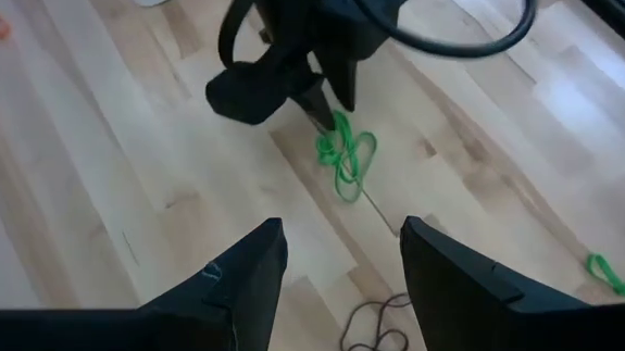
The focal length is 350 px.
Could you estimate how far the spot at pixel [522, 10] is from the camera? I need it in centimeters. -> 41.3 centimeters.
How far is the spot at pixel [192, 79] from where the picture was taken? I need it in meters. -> 0.381 meters.
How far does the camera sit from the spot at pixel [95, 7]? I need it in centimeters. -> 41.1 centimeters.
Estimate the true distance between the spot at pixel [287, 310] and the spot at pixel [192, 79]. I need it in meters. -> 0.255 meters.
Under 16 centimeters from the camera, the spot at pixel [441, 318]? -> Yep.
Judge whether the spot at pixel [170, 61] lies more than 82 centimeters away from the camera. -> Nope.
